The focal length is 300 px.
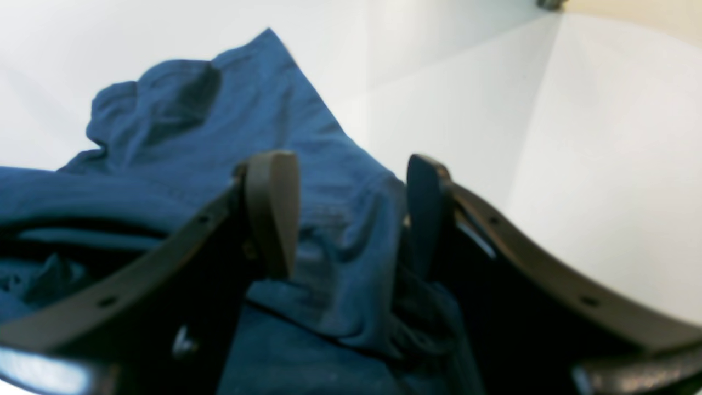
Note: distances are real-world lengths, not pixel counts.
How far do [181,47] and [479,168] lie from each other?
26.1 cm

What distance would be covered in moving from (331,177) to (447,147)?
0.090 meters

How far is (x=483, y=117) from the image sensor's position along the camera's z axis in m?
0.221

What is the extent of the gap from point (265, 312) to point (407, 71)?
0.204 meters

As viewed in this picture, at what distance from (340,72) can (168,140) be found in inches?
5.36

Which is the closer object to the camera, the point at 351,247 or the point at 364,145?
the point at 351,247

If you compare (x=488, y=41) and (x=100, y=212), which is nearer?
(x=100, y=212)

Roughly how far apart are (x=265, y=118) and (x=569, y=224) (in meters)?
0.216

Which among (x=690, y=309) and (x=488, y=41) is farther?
(x=488, y=41)

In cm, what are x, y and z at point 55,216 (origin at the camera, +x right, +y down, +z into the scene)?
(-14.5, 0.9, 14.5)

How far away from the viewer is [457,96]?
0.754 ft

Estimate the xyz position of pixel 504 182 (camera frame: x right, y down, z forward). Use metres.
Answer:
(0.101, -0.010, 0.200)

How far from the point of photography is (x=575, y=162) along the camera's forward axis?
0.205m

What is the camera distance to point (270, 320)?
0.468ft

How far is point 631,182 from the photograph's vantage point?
198 millimetres

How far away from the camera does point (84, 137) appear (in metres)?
0.218

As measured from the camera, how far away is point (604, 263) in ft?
0.583

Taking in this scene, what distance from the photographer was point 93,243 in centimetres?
14.7

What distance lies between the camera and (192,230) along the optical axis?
0.075m

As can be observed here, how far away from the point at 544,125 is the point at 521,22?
0.111 m

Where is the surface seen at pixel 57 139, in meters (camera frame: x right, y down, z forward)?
(-0.216, -0.043, 0.218)
